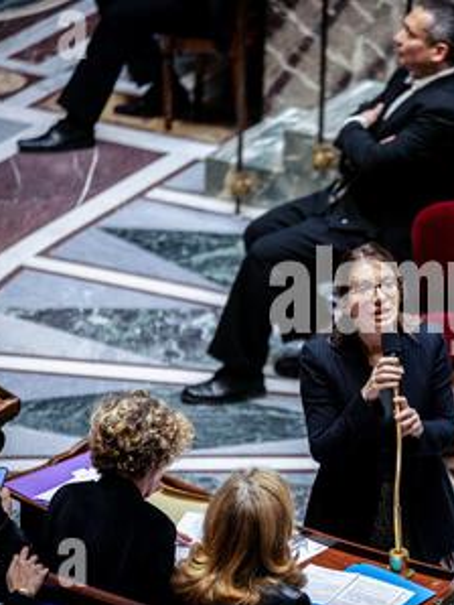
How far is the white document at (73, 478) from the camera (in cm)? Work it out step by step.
Edge pixels: (36, 499), (96, 470)
Real size ≈ 16.8 cm
Size in the image = √((96 − 36)² + (499 − 470)²) = 67 px
Focal length ≈ 3950 px
Depth = focal length × real size ÷ size in the image = 3950 × 16.8 ÷ 67 = 990.4 cm
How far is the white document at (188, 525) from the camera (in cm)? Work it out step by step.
Edge pixels: (190, 511), (190, 543)
Real size ≈ 7.8 cm
Size in the image = 543 − 511 = 32 px
Depth = focal length × real size ÷ size in the image = 3950 × 7.8 ÷ 32 = 962.8 cm
